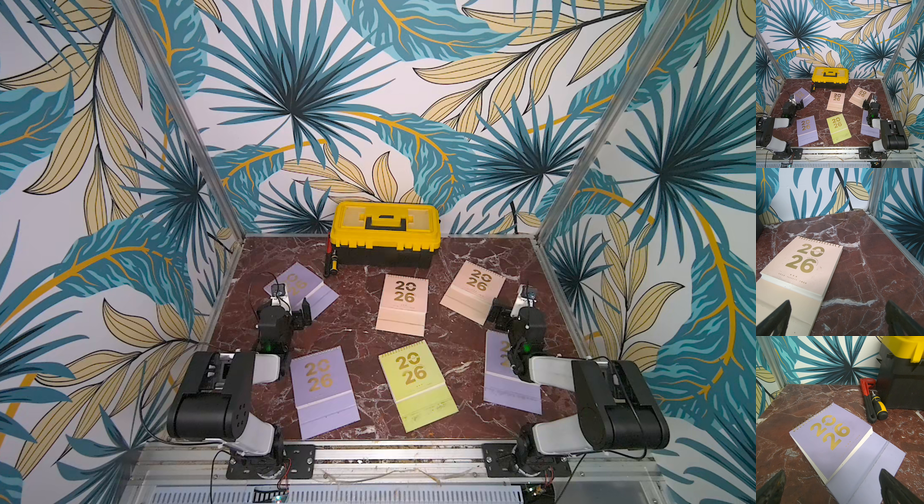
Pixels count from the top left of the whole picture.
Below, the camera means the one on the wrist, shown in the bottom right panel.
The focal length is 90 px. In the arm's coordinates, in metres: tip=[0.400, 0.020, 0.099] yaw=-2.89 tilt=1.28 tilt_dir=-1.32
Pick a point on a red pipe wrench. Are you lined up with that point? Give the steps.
Red pipe wrench: at (867, 394)
Going straight down, the gripper lands at: (832, 492)
Offset right in the picture ≈ 0.121 m
Offset up in the picture ≈ 0.249 m
Picture right, in the arm's axes = (cos(yaw), sin(yaw)) = (cos(-2.89), sin(-2.89)) = (-0.969, -0.249)
Picture up, in the arm's axes = (-sin(yaw), cos(yaw)) = (0.249, -0.969)
Move = offset right × picture right + offset up × picture up = 0.121 × (-0.969, -0.249) + 0.249 × (0.249, -0.969) = (-0.055, -0.271) m
Target = tip + move = (0.400, 0.020) + (-0.055, -0.271) = (0.345, -0.251) m
Distance to move = √((-0.055)² + (-0.271)²) = 0.277 m
Lined up (within 0.02 m)? 0.277 ≥ 0.02, so no
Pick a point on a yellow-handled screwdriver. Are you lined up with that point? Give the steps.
Yellow-handled screwdriver: at (878, 406)
Going straight down, the gripper lands at: (832, 492)
Offset right in the picture ≈ 0.127 m
Offset up in the picture ≈ 0.173 m
Picture right, in the arm's axes = (cos(yaw), sin(yaw)) = (cos(-2.89), sin(-2.89)) = (-0.969, -0.249)
Picture up, in the arm's axes = (-sin(yaw), cos(yaw)) = (0.249, -0.969)
Move = offset right × picture right + offset up × picture up = 0.127 × (-0.969, -0.249) + 0.173 × (0.249, -0.969) = (-0.080, -0.199) m
Target = tip + move = (0.400, 0.020) + (-0.080, -0.199) = (0.320, -0.179) m
Distance to move = √((-0.080)² + (-0.199)²) = 0.214 m
Lined up (within 0.02 m)? 0.214 ≥ 0.02, so no
